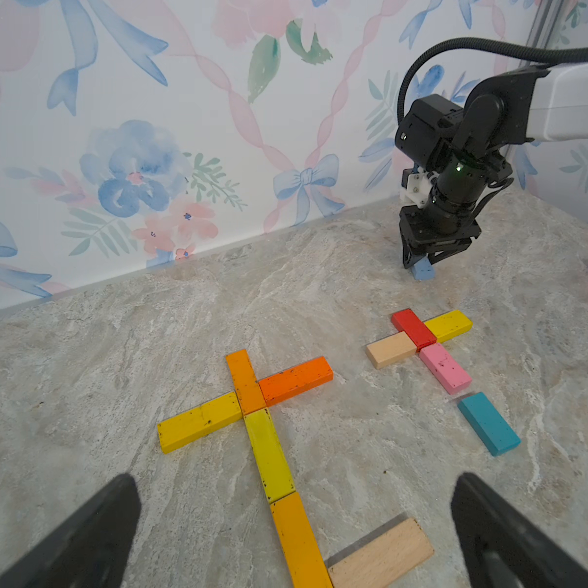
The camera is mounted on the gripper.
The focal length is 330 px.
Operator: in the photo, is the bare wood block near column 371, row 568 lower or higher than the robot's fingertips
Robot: The bare wood block near column 371, row 568 is lower in the photo.
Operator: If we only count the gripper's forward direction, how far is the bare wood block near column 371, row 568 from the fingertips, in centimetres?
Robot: 8.6 centimetres.
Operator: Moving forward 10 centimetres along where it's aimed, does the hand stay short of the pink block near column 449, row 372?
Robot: yes
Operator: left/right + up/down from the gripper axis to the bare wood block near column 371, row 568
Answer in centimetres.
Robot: Shift 6.1 centimetres right and 22.2 centimetres down.
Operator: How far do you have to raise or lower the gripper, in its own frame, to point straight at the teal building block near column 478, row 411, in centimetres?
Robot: Move the gripper 18.2 centimetres down.
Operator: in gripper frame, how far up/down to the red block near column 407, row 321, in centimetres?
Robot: The TCP, moving up or down in the gripper's own frame to center on the red block near column 407, row 321, needs to go 14.8 centimetres down.
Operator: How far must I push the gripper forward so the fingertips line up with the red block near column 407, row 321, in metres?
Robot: 0.334 metres in the pointing direction.
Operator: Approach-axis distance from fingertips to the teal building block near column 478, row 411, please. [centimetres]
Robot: Estimated 21.0 centimetres.
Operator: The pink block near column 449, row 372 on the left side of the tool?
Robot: no
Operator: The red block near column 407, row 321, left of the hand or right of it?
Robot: Right, no doubt.
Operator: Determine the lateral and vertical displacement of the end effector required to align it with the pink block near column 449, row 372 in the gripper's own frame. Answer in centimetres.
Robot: Move the gripper 18.5 centimetres right and 16.9 centimetres down.
